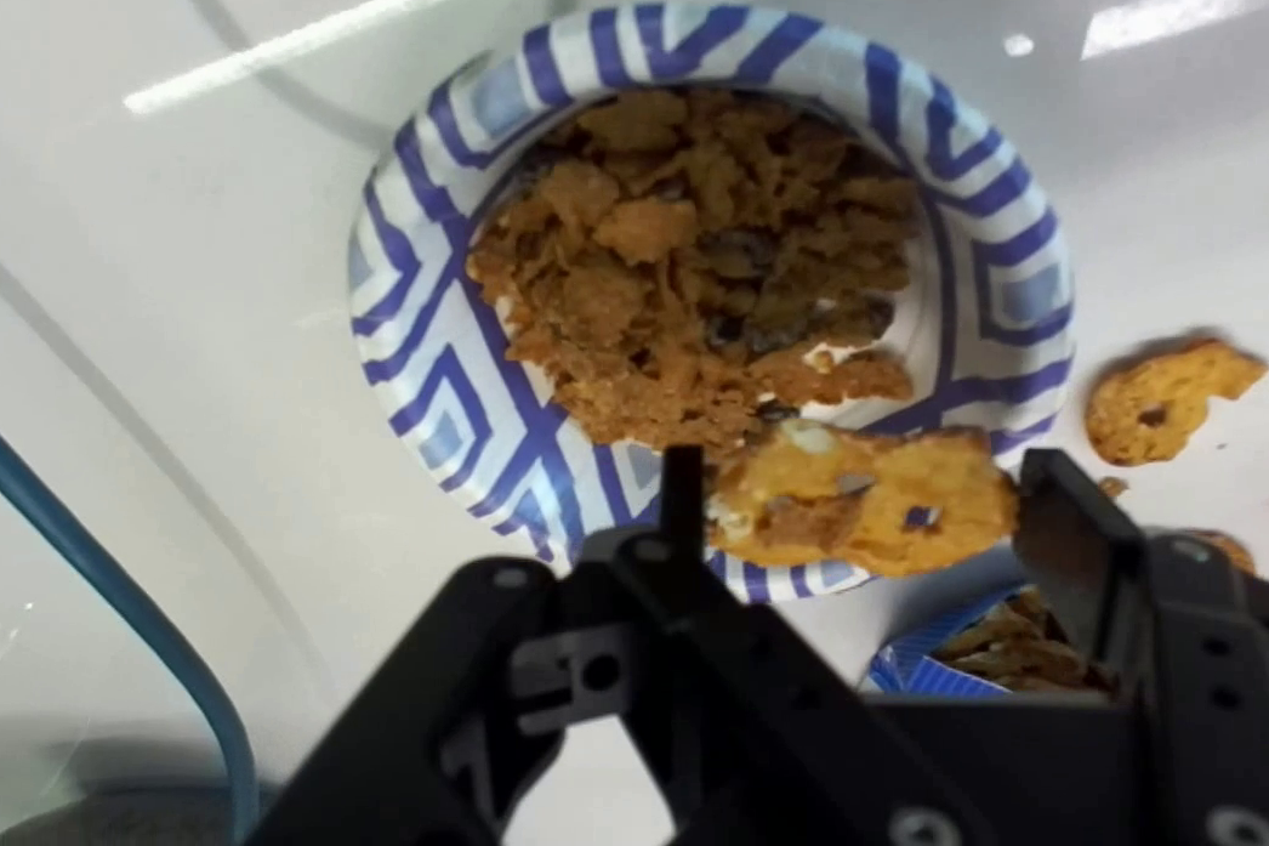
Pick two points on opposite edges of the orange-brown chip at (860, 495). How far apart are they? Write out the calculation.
Physical size ~ 2.5 cm
Edges: (856, 569), (865, 435)
Apparent size = sqrt((865 - 856)**2 + (569 - 435)**2) = 134 px
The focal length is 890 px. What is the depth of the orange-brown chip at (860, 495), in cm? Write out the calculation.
Depth = focal length * physical size / apparent size = 890 * 2.5 / 134 = 16.6 cm
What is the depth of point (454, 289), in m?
0.20
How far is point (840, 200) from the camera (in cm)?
18.5
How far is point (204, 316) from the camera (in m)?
0.25
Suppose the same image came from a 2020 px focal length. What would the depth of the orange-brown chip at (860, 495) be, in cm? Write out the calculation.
Depth = focal length * physical size / apparent size = 2020 * 2.5 / 134 = 37.7 cm
